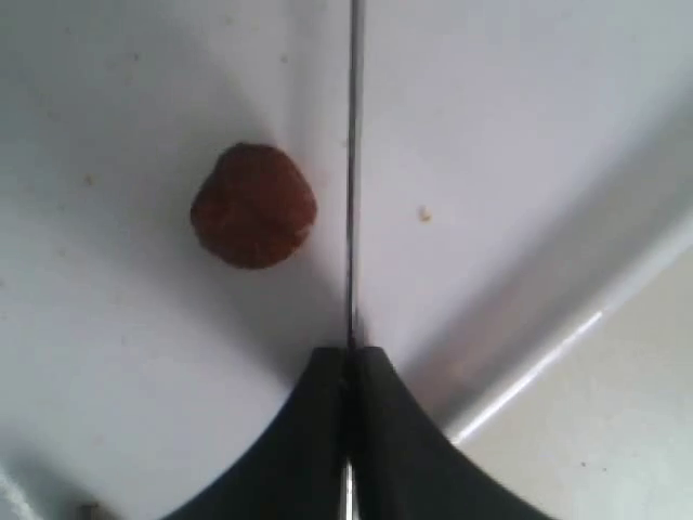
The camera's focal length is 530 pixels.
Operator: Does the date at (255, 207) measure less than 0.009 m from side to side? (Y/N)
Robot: N
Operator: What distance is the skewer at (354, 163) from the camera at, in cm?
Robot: ~11.2 cm
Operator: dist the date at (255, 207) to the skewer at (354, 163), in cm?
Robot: ~2.4 cm
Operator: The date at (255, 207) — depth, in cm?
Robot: ~10.2 cm
